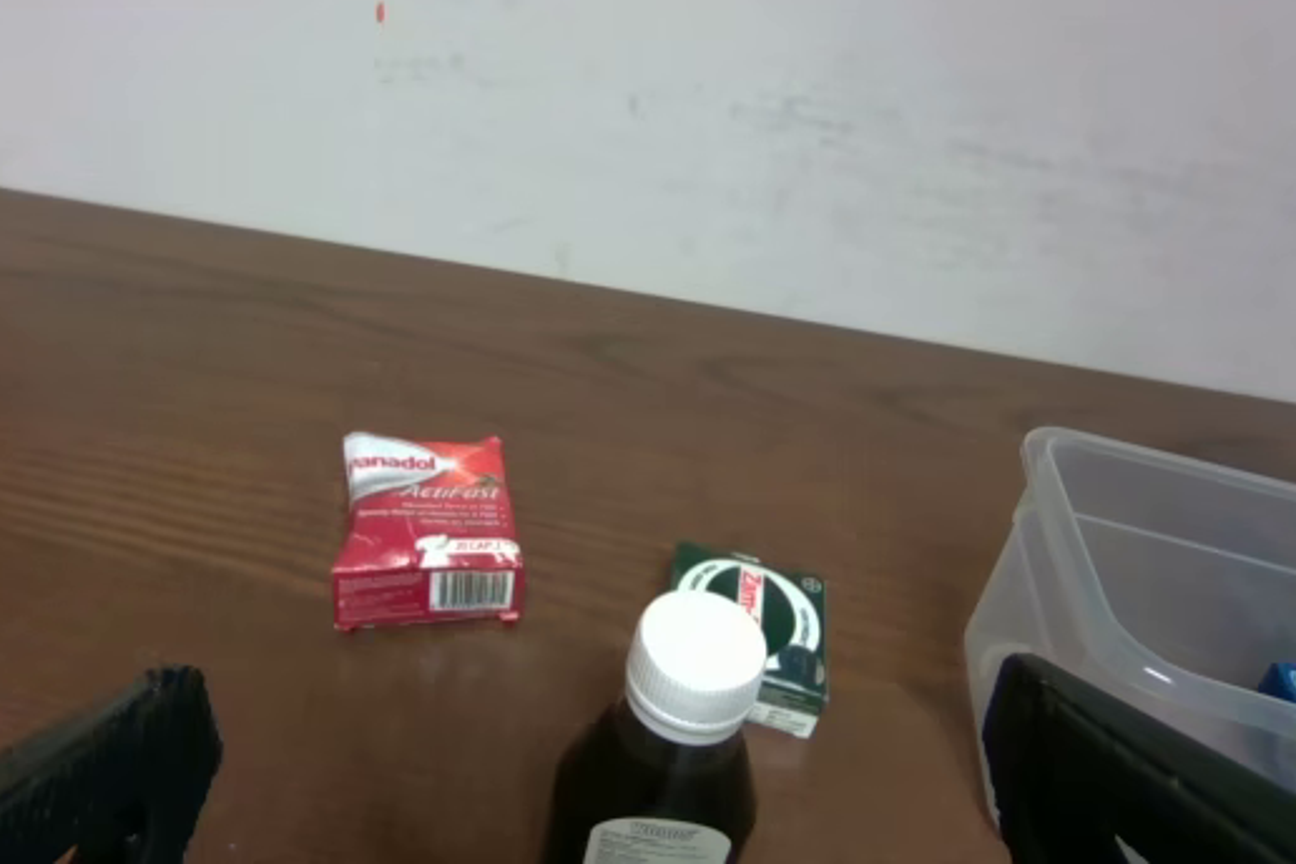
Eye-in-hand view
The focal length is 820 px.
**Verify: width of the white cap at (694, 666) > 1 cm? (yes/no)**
Yes.

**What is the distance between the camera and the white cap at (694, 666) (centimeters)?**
17.4 cm.

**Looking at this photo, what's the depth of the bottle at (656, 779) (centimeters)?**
18.5 cm.

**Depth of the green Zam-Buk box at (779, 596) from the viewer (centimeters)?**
31.7 cm.

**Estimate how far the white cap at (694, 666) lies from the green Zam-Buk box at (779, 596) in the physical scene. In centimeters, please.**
15.3 cm.

